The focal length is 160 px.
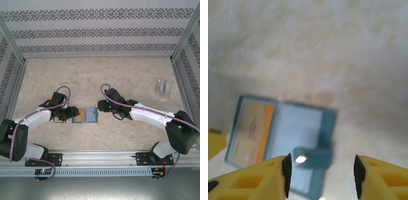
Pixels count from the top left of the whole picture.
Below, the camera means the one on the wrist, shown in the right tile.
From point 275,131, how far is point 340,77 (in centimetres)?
10.6

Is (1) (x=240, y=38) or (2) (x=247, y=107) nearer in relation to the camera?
(2) (x=247, y=107)

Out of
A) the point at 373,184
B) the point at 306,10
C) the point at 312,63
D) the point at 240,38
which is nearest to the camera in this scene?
the point at 373,184

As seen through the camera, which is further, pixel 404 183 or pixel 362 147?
pixel 362 147

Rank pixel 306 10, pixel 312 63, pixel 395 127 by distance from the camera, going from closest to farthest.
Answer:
1. pixel 395 127
2. pixel 312 63
3. pixel 306 10

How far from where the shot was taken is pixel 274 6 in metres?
0.27

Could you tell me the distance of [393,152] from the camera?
15.7 centimetres

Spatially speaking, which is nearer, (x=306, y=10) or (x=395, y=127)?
(x=395, y=127)

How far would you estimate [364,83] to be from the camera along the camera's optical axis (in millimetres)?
183

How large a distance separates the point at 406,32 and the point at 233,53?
0.27m

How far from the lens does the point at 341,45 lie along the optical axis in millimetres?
204

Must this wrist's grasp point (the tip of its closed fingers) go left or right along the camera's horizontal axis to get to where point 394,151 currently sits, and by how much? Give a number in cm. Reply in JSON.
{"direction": "right", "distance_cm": 7.9}

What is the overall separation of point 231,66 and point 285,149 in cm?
18.3

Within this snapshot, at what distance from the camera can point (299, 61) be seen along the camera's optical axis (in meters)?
0.23

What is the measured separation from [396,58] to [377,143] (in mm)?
95

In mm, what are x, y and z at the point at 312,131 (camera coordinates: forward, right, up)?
(192, 6, -36)

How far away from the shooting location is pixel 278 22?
0.854 ft

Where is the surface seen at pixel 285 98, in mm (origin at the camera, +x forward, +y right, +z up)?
(229, -30, 2)

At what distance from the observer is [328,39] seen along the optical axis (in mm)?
214

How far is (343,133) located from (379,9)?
6.05 inches

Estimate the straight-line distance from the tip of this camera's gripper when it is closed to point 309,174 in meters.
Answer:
0.10

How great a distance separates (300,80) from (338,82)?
5.4 centimetres

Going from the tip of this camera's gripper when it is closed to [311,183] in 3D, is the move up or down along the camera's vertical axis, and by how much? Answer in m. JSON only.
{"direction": "down", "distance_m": 0.057}

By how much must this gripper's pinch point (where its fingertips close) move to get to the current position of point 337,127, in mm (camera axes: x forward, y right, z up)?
(96, 26, 4)

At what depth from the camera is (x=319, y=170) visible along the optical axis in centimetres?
18.1

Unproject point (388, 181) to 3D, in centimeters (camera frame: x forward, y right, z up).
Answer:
(6.8, 3.5, -3.5)
